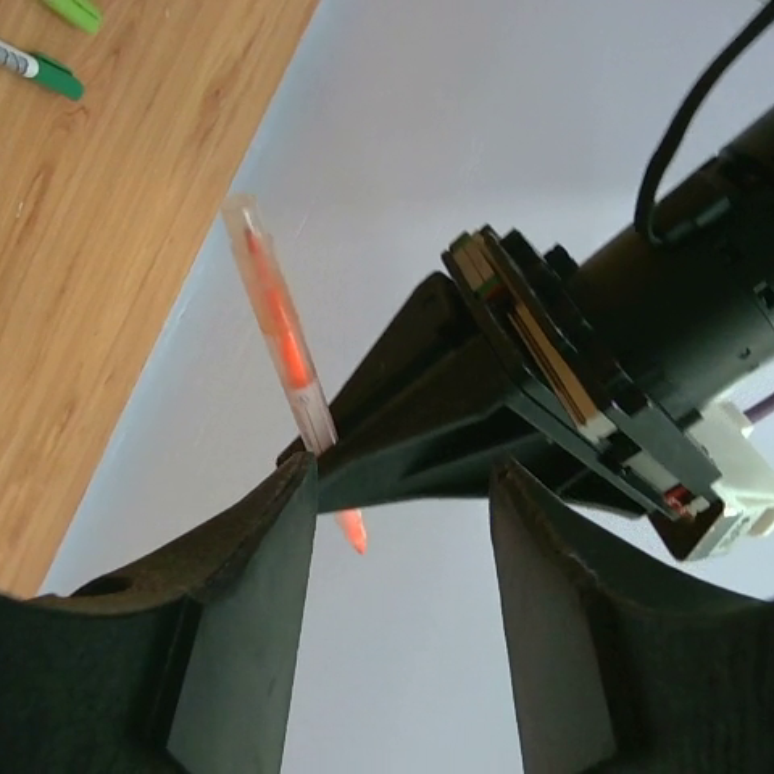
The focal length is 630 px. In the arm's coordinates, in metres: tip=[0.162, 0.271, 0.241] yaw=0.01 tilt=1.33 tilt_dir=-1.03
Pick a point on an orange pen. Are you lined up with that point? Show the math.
Orange pen: at (292, 353)
Spot straight below the gripper: left of the picture
Gap right in the picture ≈ 0.011 m
Gap up in the picture ≈ -0.018 m
Picture right, in the arm's axes = (cos(yaw), sin(yaw)) = (cos(0.01), sin(0.01)) = (1.000, 0.010)
Picture up, in the arm's axes = (-sin(yaw), cos(yaw)) = (-0.010, 1.000)
Move = gap right × picture right + gap up × picture up = 0.011 × (1.000, 0.010) + (-0.018) × (-0.010, 1.000) = (0.011, -0.018) m
Target = tip + move = (0.162, 0.271) + (0.011, -0.018) = (0.173, 0.253) m
Length of the move = √(0.011² + (-0.018)²) = 0.021 m
Lined up (within 0.02 m)? 0.021 ≥ 0.02, so no
